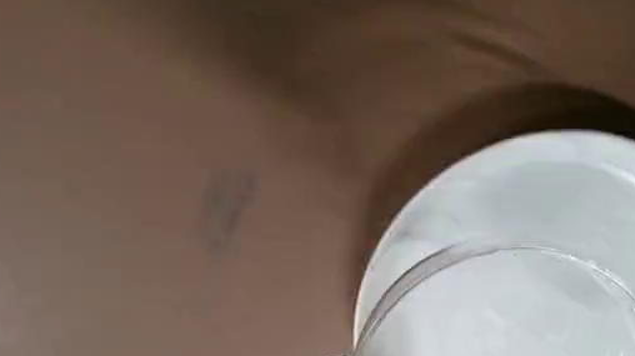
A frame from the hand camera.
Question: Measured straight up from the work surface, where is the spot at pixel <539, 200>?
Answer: 0.0 centimeters

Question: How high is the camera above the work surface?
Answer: 21.9 centimeters

